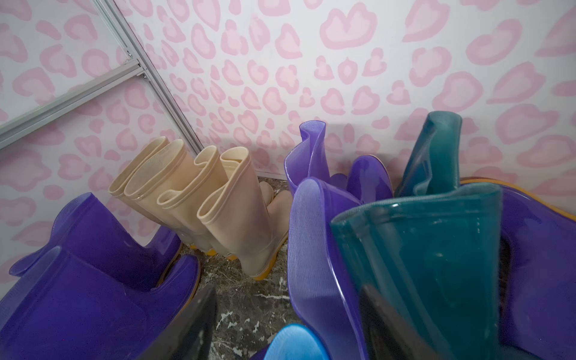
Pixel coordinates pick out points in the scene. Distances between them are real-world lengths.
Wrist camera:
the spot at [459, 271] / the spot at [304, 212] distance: 161 mm
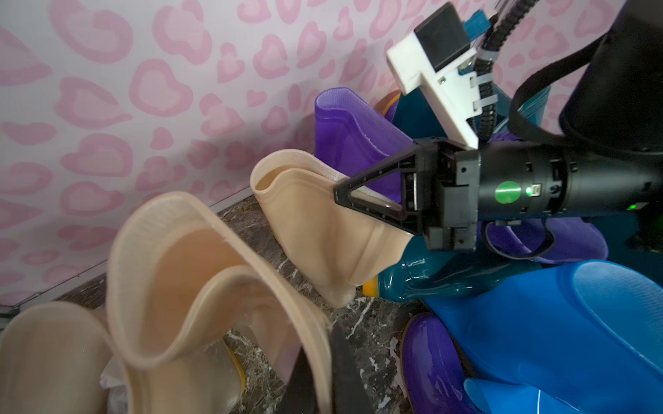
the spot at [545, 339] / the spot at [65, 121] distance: 586 mm
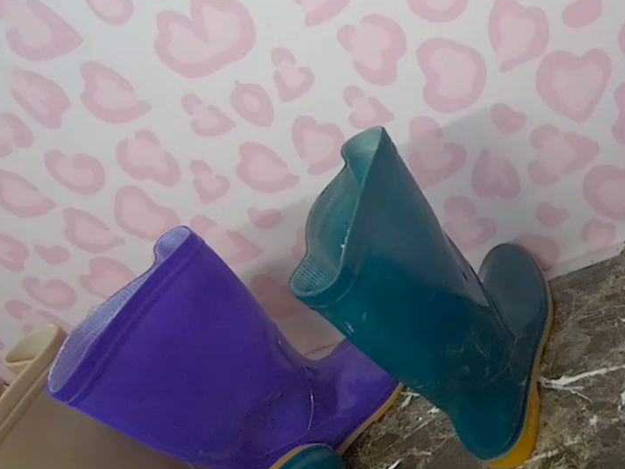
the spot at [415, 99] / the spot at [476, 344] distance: 246 mm
